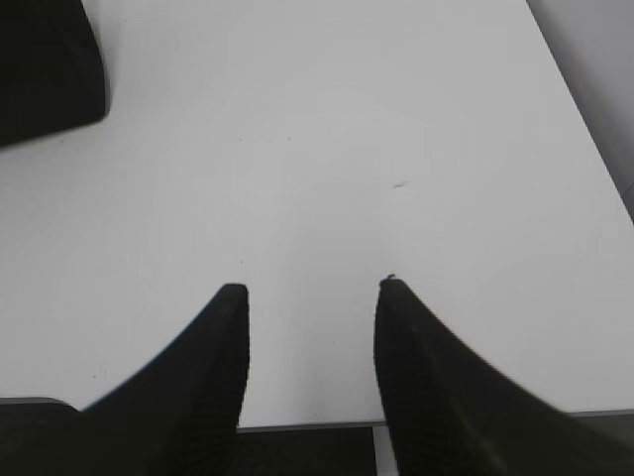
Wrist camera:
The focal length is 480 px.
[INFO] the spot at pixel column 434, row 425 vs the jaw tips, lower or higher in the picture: lower
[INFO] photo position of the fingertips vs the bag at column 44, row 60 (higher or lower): lower
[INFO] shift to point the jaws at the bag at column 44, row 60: 19 cm left, then 3 cm up
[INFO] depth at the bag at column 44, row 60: 36 cm
